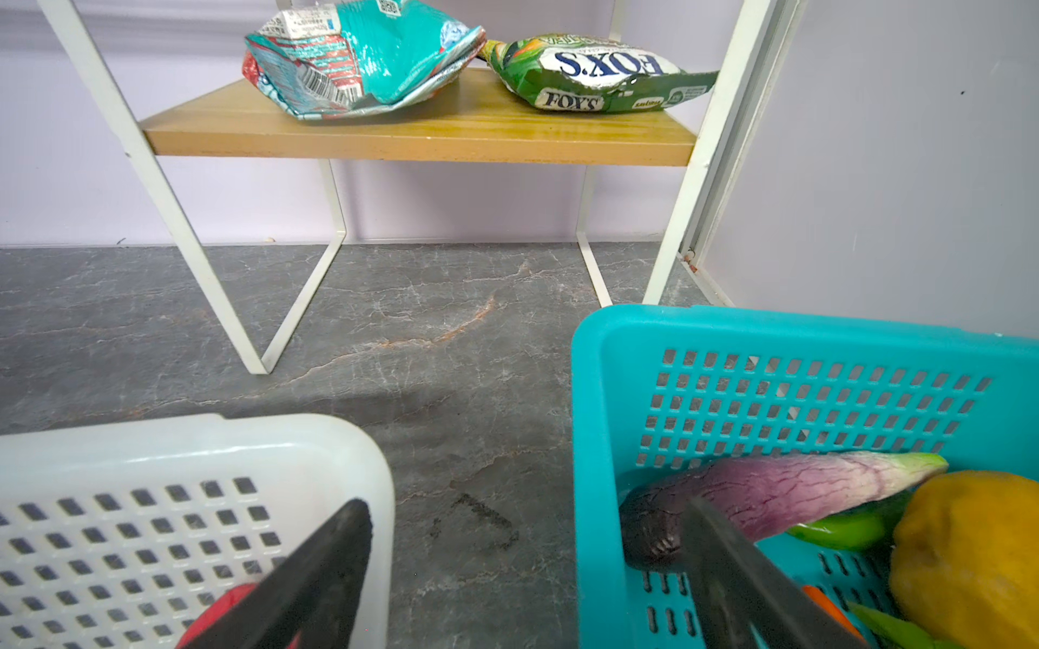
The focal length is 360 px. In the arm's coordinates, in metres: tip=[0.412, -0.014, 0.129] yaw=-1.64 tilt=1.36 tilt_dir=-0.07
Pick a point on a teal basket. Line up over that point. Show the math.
Teal basket: at (698, 384)
Spot straight below the gripper: (517, 641)
Gap right in the image ~ 0.098 m
Gap up in the image ~ 0.090 m
Image right, in the arm's axes = (cos(yaw), sin(yaw)) = (cos(-1.64), sin(-1.64)) = (-0.069, -0.998)
Image up, in the arm's axes = (-sin(yaw), cos(yaw)) = (0.998, -0.069)
Move = gap right * image right + gap up * image up = 0.098 * (-0.069, -0.998) + 0.090 * (0.998, -0.069) = (0.083, -0.104) m
New position = tip + move = (0.412, -0.014) + (0.083, -0.104) = (0.495, -0.118) m
Length of the move = sqrt(0.083**2 + (-0.104)**2) = 0.133 m
Lined up before the move (within 0.02 m)? 0.133 >= 0.02, so no
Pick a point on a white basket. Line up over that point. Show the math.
White basket: at (157, 512)
Spot straight below the gripper: (517, 641)
Gap right in the image ~ -0.125 m
Gap up in the image ~ 0.016 m
Image right, in the arm's axes = (cos(yaw), sin(yaw)) = (cos(-1.64), sin(-1.64)) = (-0.069, -0.998)
Image up, in the arm's axes = (-sin(yaw), cos(yaw)) = (0.998, -0.069)
Move = gap right * image right + gap up * image up = -0.125 * (-0.069, -0.998) + 0.016 * (0.998, -0.069) = (0.025, 0.124) m
New position = tip + move = (0.412, -0.014) + (0.025, 0.124) = (0.437, 0.110) m
Length of the move = sqrt(0.025**2 + 0.124**2) = 0.126 m
Lined up before the move (within 0.02 m)? 0.126 >= 0.02, so no
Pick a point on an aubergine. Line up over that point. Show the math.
Aubergine: at (770, 494)
Spot straight below the gripper: (517, 641)
Gap right in the image ~ 0.125 m
Gap up in the image ~ 0.045 m
Image right, in the arm's axes = (cos(yaw), sin(yaw)) = (cos(-1.64), sin(-1.64)) = (-0.069, -0.998)
Image up, in the arm's axes = (-sin(yaw), cos(yaw)) = (0.998, -0.069)
Move = gap right * image right + gap up * image up = 0.125 * (-0.069, -0.998) + 0.045 * (0.998, -0.069) = (0.036, -0.128) m
New position = tip + move = (0.412, -0.014) + (0.036, -0.128) = (0.448, -0.142) m
Length of the move = sqrt(0.036**2 + (-0.128)**2) = 0.133 m
Lined up before the move (within 0.02 m)? 0.133 >= 0.02, so no
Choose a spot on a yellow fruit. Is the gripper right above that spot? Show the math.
Yellow fruit: at (947, 582)
Spot straight below the gripper: (517, 641)
Gap right in the image ~ 0.180 m
Gap up in the image ~ 0.008 m
Image right, in the arm's axes = (cos(yaw), sin(yaw)) = (cos(-1.64), sin(-1.64)) = (-0.069, -0.998)
Image up, in the arm's axes = (-sin(yaw), cos(yaw)) = (0.998, -0.069)
Move = gap right * image right + gap up * image up = 0.180 * (-0.069, -0.998) + 0.008 * (0.998, -0.069) = (-0.004, -0.180) m
New position = tip + move = (0.412, -0.014) + (-0.004, -0.180) = (0.408, -0.194) m
Length of the move = sqrt((-0.004)**2 + (-0.180)**2) = 0.180 m
Lined up (within 0.02 m)? 0.180 >= 0.02, so no
